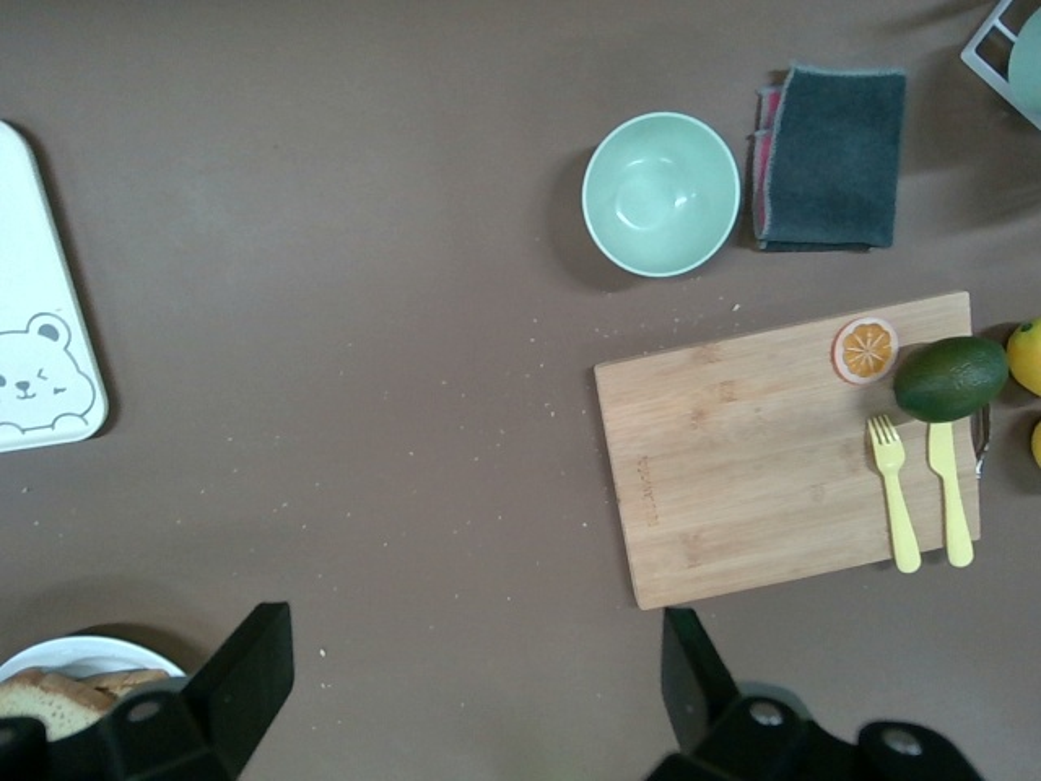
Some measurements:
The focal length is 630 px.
Input: Moving the wooden cutting board at pixel [750, 484] away from the photo's centre by pushing: which side is the pusher on, left or right?
Output: left
Input: To slide the orange slice at pixel [866, 345] away from the centre of the photo, which side of it should you push on, left or right?
Output: left
